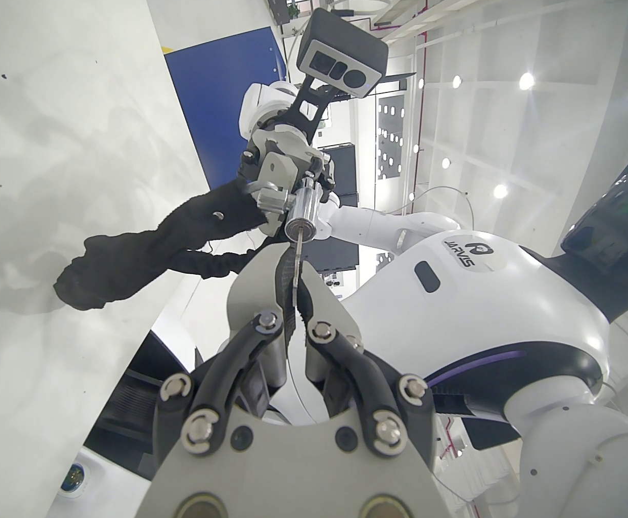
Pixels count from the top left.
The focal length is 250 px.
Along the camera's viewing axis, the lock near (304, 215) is 13.9 cm out.
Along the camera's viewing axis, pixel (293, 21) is 523.2 cm out.
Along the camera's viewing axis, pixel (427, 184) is 630.8 cm out.
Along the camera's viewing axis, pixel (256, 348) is 8.1 cm out.
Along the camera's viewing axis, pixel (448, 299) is 32.3 cm out.
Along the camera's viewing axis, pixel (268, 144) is 20.2 cm out.
